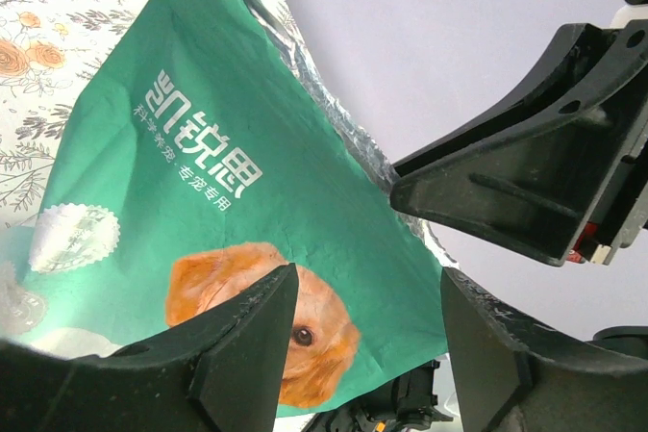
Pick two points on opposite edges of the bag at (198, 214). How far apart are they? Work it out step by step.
Actual size ≈ 21.3 cm
Opposite edges: (65, 127), (425, 361)
Size in pixels = sqrt((425 - 65)^2 + (361 - 127)^2) = 429 px
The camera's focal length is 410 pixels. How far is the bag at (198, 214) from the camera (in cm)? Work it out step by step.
Distance from the camera = focal length * actual size / size in pixels = 410 * 21.3 / 429 = 20.4 cm
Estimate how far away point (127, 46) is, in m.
0.17
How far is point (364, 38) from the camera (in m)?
0.78
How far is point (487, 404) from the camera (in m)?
0.09
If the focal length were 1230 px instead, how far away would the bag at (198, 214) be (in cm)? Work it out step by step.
Distance from the camera = focal length * actual size / size in pixels = 1230 * 21.3 / 429 = 61.1 cm
